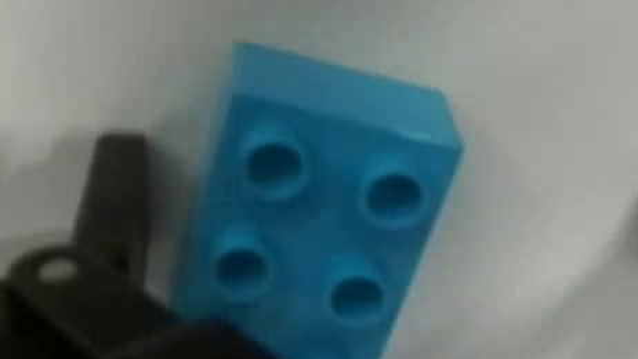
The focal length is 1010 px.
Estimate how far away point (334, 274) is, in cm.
12.9
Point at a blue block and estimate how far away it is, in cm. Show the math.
Pixel: (330, 218)
Edges: (195, 194), (422, 256)
Apparent span = √((422 - 195)² + (256 - 194)²) = 235 px
Real span ≈ 3.0 cm
Distance = focal length × real span / apparent span = 1010 × 3.0 / 235 = 12.9 cm
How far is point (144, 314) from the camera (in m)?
0.106
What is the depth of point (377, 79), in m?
0.141
